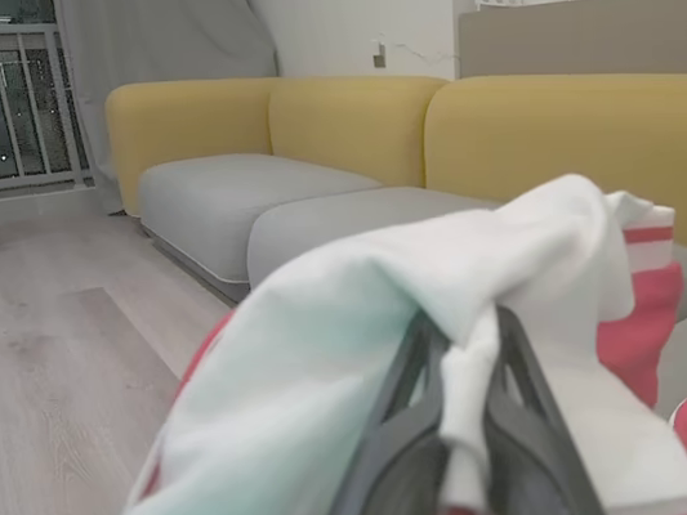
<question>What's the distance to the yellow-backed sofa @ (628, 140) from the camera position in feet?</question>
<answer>4.2 feet</answer>
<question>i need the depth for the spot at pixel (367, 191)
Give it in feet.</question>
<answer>5.9 feet</answer>
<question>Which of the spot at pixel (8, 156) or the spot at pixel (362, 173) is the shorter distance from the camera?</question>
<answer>the spot at pixel (362, 173)</answer>
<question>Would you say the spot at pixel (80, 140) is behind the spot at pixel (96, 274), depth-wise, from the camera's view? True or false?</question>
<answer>true</answer>
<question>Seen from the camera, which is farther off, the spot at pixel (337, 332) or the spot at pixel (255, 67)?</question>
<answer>the spot at pixel (255, 67)</answer>
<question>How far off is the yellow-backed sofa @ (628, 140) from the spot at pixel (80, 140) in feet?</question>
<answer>10.2 feet</answer>
